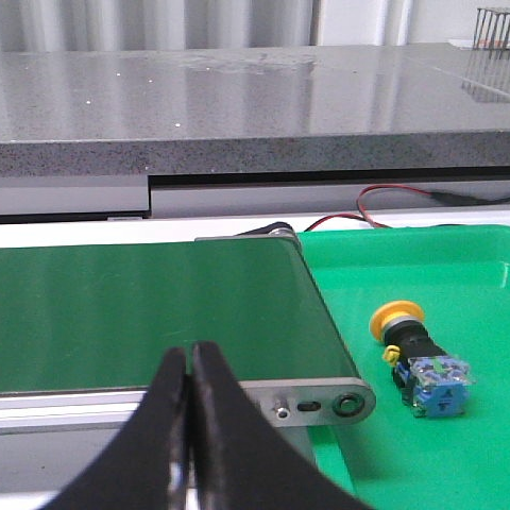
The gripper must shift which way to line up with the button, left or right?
Right
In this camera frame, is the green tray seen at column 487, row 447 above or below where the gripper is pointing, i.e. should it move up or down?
Down
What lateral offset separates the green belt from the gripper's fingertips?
Left by 70mm
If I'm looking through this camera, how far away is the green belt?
309mm
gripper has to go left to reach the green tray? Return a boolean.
False
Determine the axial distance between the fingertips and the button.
188mm
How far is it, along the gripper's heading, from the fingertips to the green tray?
146mm
